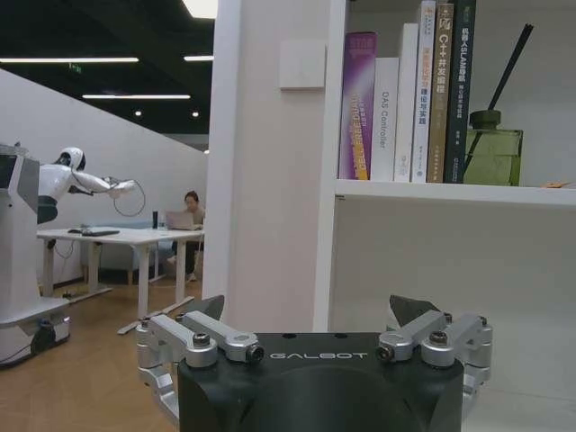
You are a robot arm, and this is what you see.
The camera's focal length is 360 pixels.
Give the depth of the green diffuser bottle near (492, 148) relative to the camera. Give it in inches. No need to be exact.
Roughly 19 inches.

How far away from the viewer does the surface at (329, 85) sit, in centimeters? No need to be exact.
Roughly 42 centimeters.

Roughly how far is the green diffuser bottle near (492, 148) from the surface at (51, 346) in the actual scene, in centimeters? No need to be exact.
Roughly 274 centimeters.

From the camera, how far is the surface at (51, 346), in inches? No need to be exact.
Roughly 91 inches.

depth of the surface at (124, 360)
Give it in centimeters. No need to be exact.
Roughly 221 centimeters.

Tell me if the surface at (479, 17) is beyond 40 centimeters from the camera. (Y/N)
Y.

